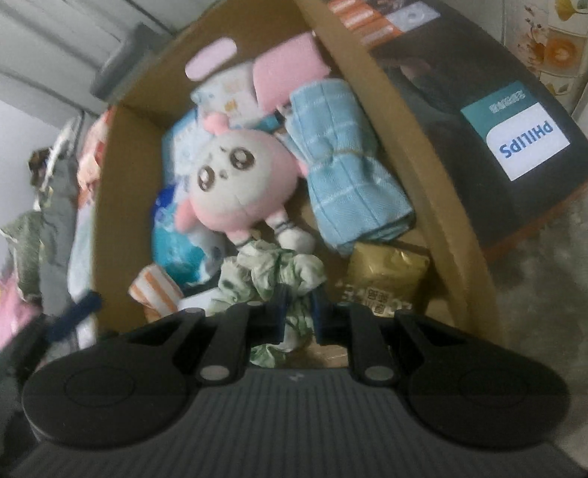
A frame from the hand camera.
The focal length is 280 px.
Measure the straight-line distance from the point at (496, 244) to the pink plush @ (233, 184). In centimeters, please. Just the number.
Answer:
23
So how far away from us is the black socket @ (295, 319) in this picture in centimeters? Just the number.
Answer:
not visible
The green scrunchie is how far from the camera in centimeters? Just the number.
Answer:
14
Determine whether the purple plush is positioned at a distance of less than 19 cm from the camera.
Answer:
can't see any purple plush
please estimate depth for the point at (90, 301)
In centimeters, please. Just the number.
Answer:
19
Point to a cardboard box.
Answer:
(106, 207)
